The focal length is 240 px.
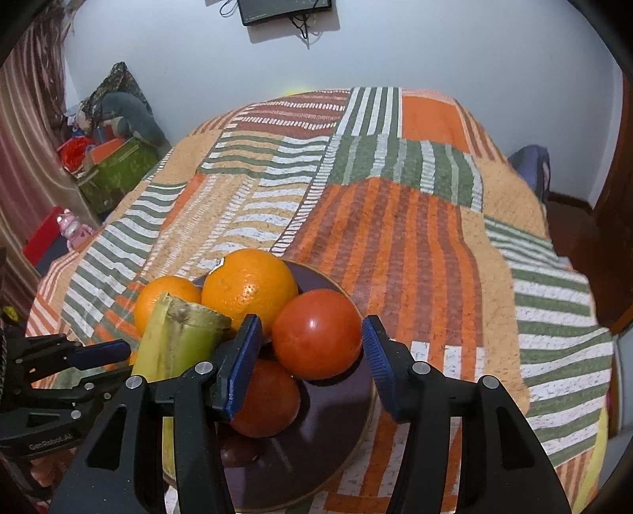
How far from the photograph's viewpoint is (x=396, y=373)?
0.243ft

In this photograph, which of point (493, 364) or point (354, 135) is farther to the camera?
point (354, 135)

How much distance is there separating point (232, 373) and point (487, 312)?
172 mm

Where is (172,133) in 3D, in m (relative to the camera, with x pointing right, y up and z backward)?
(-0.853, 0.801, -1.191)

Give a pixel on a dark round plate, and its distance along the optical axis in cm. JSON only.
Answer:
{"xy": [329, 435], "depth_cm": 10.8}

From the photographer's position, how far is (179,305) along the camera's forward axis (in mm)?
92

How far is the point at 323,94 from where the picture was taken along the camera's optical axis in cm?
41.5

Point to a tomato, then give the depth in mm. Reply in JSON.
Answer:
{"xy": [264, 399], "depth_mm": 104}

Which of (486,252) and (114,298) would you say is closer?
(486,252)

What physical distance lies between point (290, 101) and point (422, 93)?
0.927 feet

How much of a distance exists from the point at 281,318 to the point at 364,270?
0.09 metres

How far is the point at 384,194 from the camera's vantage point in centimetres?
24.3

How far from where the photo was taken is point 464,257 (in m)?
0.18

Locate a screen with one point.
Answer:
(285, 8)

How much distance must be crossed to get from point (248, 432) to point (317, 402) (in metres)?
0.04

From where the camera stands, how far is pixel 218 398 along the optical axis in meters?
0.07

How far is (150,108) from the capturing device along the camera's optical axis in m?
1.04

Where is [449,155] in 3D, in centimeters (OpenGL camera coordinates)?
(18.9, 14.4, -26.9)

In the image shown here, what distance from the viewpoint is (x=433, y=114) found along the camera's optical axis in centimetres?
34.0

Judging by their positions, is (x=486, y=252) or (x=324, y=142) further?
(x=324, y=142)
